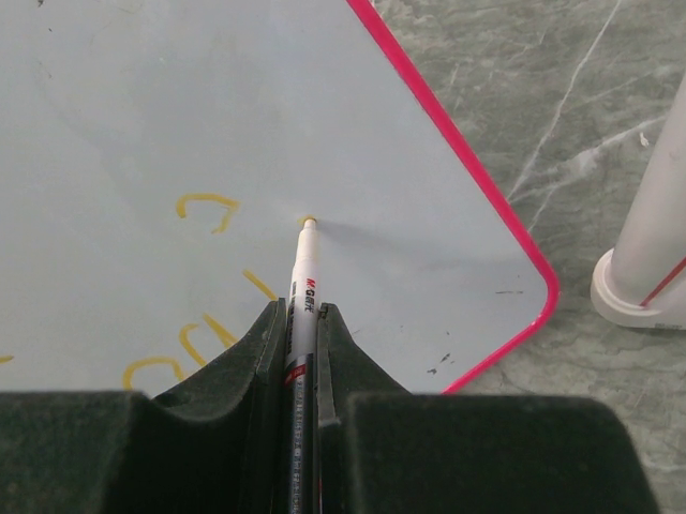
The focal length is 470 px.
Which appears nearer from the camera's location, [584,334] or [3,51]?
[3,51]

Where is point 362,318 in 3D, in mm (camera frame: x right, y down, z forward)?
(9, 30, 225)

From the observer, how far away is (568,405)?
3.6cm

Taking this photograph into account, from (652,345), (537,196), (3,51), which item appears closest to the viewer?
(3,51)

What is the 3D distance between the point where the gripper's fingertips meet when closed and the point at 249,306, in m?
0.06

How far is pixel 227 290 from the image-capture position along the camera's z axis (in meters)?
0.19

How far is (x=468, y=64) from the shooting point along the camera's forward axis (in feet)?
1.06

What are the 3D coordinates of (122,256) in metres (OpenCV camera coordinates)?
(-0.085, 0.000, 0.174)

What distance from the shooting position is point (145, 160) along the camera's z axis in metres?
0.16

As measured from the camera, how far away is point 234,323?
0.20 m

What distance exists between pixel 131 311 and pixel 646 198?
0.592 ft

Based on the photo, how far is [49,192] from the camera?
0.515 feet

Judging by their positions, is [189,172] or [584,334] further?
[584,334]

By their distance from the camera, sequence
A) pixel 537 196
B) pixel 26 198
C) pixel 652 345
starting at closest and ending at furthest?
pixel 26 198
pixel 652 345
pixel 537 196

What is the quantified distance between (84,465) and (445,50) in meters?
0.35

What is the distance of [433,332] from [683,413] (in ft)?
0.41

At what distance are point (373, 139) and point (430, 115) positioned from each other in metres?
0.02

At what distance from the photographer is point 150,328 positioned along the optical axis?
19.2 cm

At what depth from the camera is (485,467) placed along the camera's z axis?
0.104ft

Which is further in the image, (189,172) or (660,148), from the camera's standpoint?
(189,172)

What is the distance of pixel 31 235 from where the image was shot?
16.2 centimetres

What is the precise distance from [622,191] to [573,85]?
0.07m

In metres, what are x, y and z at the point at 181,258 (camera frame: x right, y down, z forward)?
(-0.064, 0.001, 0.181)

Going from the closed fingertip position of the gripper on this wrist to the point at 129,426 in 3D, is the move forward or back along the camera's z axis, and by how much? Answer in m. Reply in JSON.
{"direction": "back", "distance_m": 0.115}

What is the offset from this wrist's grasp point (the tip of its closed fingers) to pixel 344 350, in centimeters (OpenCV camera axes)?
(1.3, 0.2, -4.9)

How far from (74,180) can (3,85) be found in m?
0.04

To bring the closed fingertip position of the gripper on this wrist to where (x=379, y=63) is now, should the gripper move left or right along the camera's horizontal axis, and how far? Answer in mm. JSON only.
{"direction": "right", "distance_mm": 25}
